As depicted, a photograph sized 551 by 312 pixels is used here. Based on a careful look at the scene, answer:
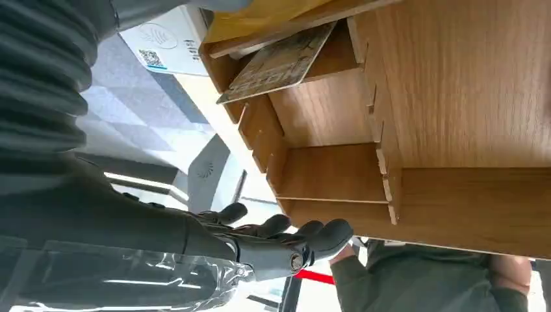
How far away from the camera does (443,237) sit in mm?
200

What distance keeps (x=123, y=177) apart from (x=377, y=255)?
3.330 meters

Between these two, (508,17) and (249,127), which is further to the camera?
(249,127)

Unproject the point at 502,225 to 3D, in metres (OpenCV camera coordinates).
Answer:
(0.153, 0.045, 0.188)

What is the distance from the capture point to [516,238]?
0.180 metres

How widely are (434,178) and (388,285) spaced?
695 mm

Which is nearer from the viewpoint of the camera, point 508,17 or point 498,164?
point 508,17

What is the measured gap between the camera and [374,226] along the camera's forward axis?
0.227 m

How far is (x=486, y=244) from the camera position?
18.5cm

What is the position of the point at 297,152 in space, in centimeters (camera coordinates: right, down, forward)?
(2.1, -0.5, 27.5)

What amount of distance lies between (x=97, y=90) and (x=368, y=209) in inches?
91.88

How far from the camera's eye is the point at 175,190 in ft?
10.680

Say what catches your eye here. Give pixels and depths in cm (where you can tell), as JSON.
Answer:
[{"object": "tray", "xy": [468, 85]}, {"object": "patterned card", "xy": [279, 62]}, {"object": "white sensor box", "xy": [166, 39], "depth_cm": 23.5}]

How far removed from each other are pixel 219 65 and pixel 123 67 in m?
1.816

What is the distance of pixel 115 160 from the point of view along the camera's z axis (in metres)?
3.542

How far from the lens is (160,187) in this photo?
10.562 ft

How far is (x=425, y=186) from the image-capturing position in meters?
0.226

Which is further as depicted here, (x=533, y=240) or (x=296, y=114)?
(x=296, y=114)
